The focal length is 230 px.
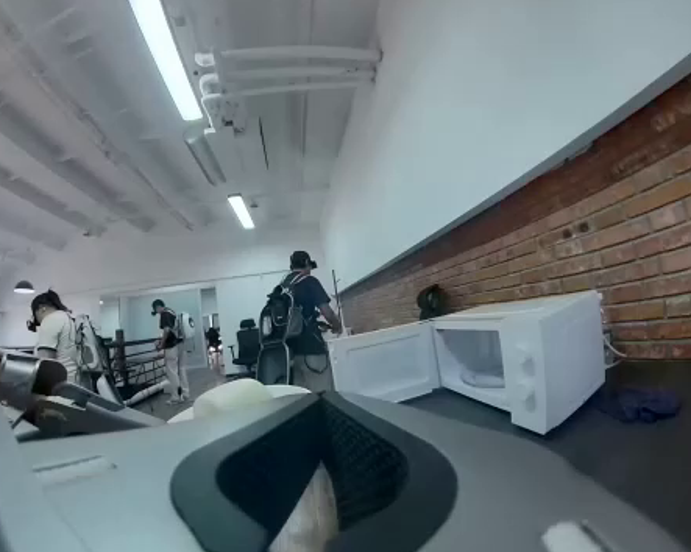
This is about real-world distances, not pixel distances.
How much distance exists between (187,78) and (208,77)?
0.607 ft

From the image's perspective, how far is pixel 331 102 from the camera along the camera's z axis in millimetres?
2192

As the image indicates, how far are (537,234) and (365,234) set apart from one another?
1819 millimetres

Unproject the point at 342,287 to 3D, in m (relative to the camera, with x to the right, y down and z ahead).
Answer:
(-0.053, 0.206, 4.126)

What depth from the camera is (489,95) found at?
731 mm

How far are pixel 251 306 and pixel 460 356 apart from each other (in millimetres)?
4789

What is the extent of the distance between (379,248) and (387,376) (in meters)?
1.589

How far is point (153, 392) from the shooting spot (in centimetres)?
309.2

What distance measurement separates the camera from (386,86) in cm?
147.7

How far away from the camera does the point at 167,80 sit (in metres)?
1.184

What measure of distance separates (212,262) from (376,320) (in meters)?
3.953

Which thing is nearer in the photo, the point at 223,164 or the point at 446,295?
the point at 446,295

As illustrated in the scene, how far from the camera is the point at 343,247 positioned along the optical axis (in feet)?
11.815

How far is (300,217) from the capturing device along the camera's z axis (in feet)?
16.366

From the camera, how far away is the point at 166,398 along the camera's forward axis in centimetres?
302.2

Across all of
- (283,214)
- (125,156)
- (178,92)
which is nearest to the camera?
(178,92)

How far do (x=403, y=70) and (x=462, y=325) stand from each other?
1558mm

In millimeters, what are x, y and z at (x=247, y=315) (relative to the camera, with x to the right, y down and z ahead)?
(-2146, 877, 4841)

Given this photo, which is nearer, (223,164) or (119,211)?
(223,164)

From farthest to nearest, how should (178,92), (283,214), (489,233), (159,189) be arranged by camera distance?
1. (283,214)
2. (159,189)
3. (178,92)
4. (489,233)

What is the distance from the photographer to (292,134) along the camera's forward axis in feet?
8.707

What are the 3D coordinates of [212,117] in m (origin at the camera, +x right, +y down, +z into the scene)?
(-1.130, -1.390, 1.635)

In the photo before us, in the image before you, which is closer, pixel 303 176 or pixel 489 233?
pixel 489 233
